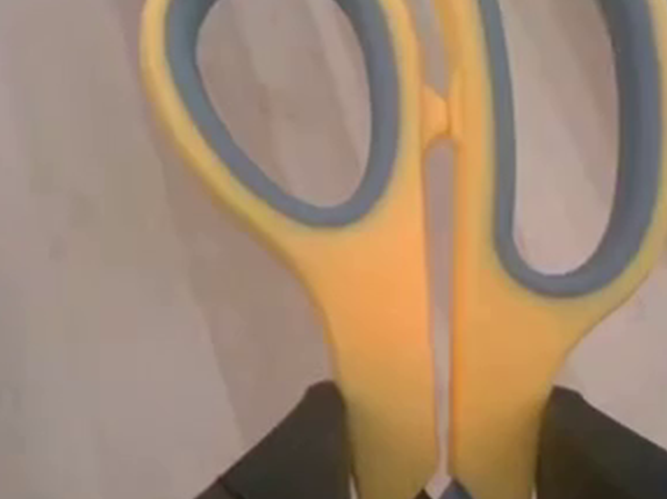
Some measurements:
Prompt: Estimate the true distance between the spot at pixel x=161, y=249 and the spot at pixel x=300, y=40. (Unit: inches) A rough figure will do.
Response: ~5 inches

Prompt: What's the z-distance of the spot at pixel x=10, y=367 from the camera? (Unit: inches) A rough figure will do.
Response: ~10 inches

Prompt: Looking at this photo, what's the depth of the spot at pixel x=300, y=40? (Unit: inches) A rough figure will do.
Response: ~14 inches

